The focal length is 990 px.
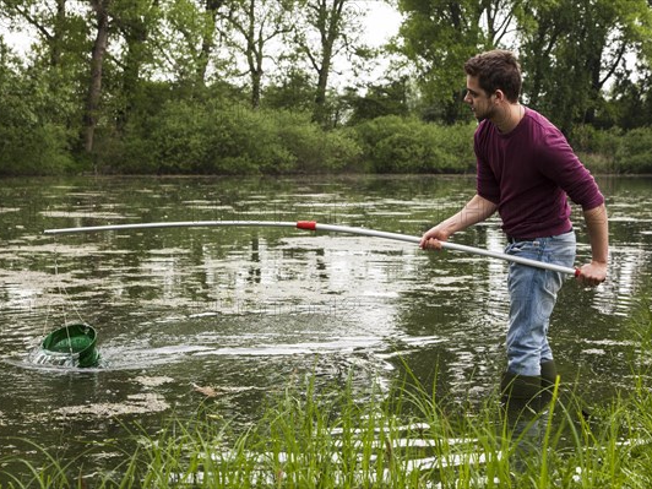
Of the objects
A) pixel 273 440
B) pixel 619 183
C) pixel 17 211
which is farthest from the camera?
pixel 619 183

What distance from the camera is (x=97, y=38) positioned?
4075 centimetres

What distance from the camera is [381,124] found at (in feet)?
146

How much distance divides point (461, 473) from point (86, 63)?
41430mm

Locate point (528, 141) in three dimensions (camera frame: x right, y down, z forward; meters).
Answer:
(0.93, -0.47, 4.56)

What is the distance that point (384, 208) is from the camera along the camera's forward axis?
65.5 ft

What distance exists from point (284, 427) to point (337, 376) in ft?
6.88

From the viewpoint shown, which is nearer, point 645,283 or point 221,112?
point 645,283

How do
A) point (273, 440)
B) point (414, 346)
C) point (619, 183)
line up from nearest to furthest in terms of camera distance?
point (273, 440), point (414, 346), point (619, 183)

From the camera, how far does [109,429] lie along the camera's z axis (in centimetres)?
456

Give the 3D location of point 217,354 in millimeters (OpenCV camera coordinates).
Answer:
(-684, 695, 6226)

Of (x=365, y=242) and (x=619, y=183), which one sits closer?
(x=365, y=242)

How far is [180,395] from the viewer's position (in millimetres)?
5185

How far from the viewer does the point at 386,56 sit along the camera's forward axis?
5389 cm

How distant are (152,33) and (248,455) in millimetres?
39078

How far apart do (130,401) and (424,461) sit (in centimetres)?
180

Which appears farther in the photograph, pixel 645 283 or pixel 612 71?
pixel 612 71

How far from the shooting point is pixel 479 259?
12.0m

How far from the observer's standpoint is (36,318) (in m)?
7.51

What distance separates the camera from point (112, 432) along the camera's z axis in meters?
4.53

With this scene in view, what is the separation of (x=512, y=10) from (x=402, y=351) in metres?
46.7

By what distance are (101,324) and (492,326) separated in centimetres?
290

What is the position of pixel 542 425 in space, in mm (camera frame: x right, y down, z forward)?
(1007, 845, 4620)
